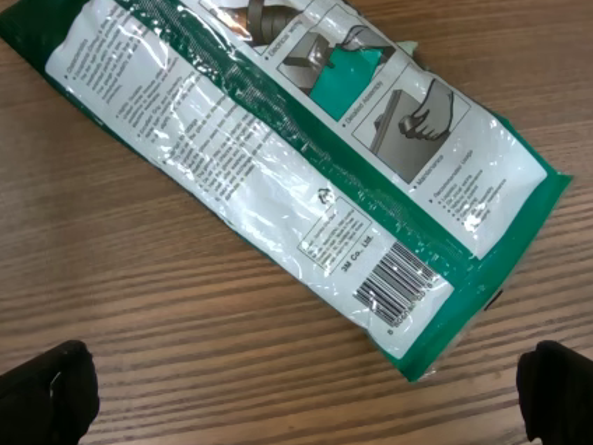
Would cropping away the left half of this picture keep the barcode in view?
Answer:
Yes.
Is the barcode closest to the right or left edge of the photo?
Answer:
Right.
